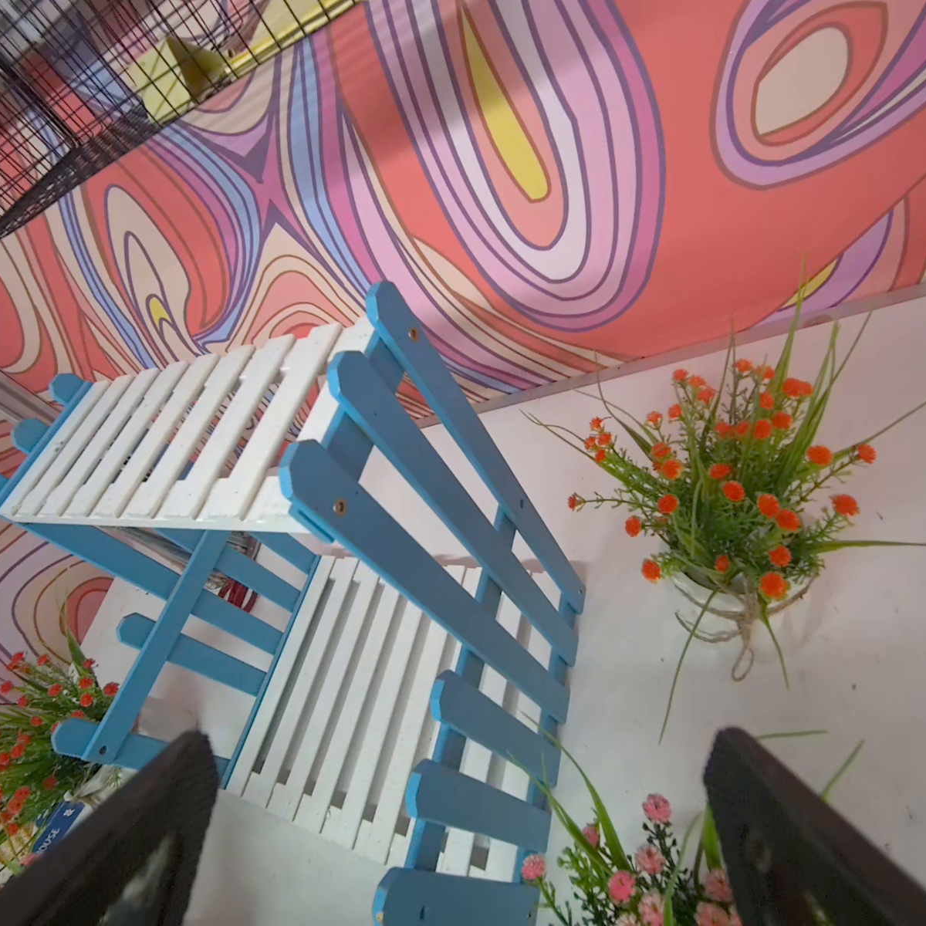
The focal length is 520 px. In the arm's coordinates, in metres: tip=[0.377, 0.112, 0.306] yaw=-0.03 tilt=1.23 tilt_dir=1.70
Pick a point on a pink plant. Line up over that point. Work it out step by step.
Pink plant: pixel (657, 808)
Spot straight below the gripper: (636, 865)
Error right in the picture ≈ 0.010 m
Error up in the picture ≈ 0.018 m
Picture right, in the arm's axes = (cos(yaw), sin(yaw)) = (cos(-0.03), sin(-0.03)) = (1.000, -0.030)
Picture up, in the arm's axes = (-sin(yaw), cos(yaw)) = (0.030, 1.000)
Move = error right × picture right + error up × picture up = 0.010 × (1.000, -0.030) + 0.018 × (0.030, 1.000) = (0.011, 0.018) m
New position = tip + move = (0.377, 0.112) + (0.011, 0.018) = (0.388, 0.130) m
Distance to move = √(0.011² + 0.018²) = 0.021 m
Lined up before the move (within 0.02 m)? 0.021 ≥ 0.02, so no
